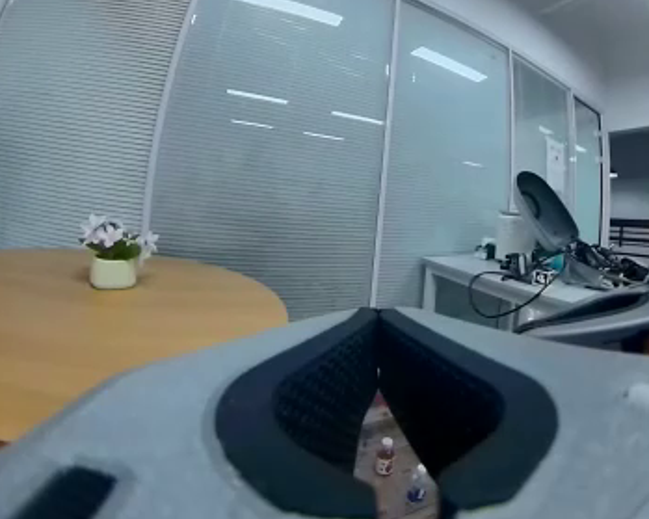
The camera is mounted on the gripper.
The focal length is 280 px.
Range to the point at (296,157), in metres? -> 1.258 metres from the camera.
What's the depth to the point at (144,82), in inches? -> 38.7 inches or so.
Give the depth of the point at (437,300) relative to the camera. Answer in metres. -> 1.687 metres, roughly.
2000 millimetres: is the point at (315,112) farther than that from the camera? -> no
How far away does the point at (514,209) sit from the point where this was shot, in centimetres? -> It's roughly 175.8 centimetres from the lens.
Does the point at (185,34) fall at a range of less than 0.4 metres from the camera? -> no
